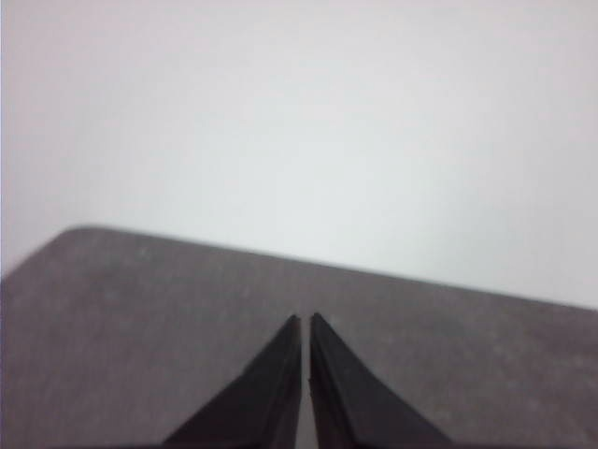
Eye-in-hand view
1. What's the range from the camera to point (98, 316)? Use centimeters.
50.8 centimeters
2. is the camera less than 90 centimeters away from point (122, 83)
yes
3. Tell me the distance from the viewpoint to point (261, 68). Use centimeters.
66.5 centimeters
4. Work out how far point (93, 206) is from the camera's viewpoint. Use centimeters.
72.3 centimeters
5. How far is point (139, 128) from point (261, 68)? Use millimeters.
217 millimeters
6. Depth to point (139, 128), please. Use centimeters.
68.4 centimeters
